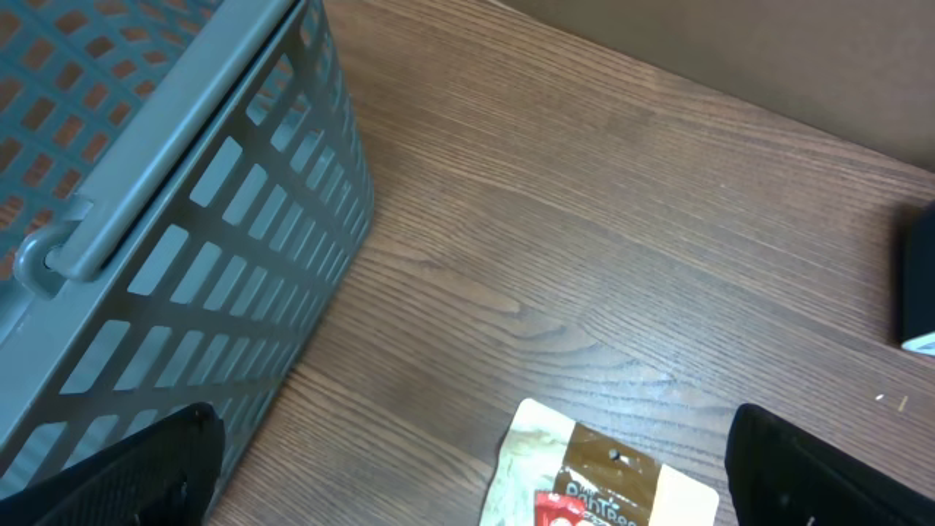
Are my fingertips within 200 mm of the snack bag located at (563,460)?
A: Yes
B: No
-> B
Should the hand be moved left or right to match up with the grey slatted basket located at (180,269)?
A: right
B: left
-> B
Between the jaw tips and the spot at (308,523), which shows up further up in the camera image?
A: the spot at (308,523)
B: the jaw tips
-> B
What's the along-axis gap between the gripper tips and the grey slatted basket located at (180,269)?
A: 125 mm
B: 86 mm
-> B
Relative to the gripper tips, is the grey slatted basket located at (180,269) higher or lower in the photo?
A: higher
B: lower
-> A
